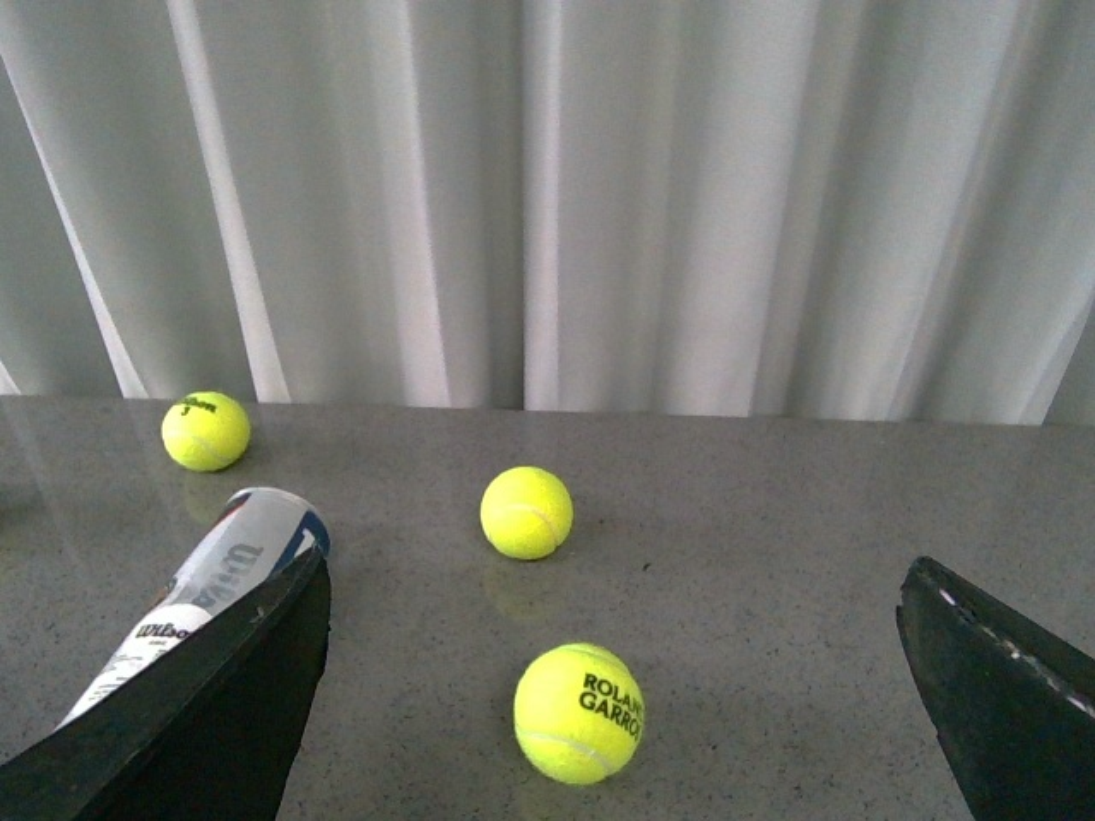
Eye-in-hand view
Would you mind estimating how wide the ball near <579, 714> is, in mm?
68 mm
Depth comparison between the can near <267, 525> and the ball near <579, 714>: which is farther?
the can
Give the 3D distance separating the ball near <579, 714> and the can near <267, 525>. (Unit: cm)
22.0 cm
